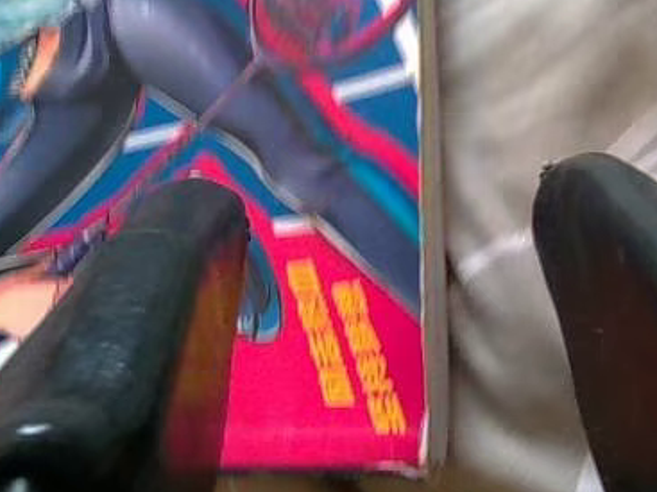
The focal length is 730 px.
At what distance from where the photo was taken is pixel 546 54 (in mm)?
131

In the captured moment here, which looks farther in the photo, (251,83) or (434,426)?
(251,83)

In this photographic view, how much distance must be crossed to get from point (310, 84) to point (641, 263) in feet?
0.315

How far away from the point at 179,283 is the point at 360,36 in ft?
0.314

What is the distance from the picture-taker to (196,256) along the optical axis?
0.072 m

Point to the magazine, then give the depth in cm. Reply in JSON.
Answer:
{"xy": [85, 70], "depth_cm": 18.1}

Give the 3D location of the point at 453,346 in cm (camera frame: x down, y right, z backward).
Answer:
(1.9, 2.3, -13.2)

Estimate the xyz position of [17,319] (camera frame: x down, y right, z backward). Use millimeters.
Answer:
(17, -73, -172)

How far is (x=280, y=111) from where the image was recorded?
0.153m

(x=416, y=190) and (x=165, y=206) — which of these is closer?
(x=165, y=206)

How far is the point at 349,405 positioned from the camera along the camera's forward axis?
5.29 inches

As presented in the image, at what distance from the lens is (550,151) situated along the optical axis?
0.130 metres

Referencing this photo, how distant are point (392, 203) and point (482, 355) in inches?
1.32

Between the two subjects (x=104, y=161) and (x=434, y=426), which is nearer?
(x=434, y=426)

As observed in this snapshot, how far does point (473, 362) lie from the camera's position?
129 millimetres

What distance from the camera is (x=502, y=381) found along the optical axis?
0.127 m

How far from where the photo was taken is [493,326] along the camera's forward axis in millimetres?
127

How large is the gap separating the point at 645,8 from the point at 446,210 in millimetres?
51
